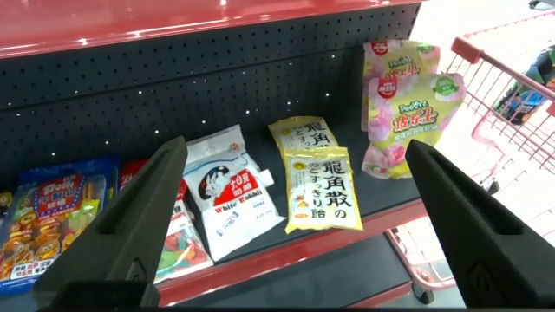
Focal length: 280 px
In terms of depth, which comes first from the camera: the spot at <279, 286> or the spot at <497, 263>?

The spot at <497, 263> is closer to the camera.

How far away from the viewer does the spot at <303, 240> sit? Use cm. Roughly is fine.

About 49 centimetres.

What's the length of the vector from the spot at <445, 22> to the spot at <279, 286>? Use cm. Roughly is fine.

About 79 centimetres, straight-line.

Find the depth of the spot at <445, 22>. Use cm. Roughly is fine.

It's 66 centimetres away.

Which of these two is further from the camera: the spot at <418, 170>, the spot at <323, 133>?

The more distant is the spot at <323, 133>.

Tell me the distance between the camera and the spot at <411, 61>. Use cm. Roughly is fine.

It's 59 centimetres away.

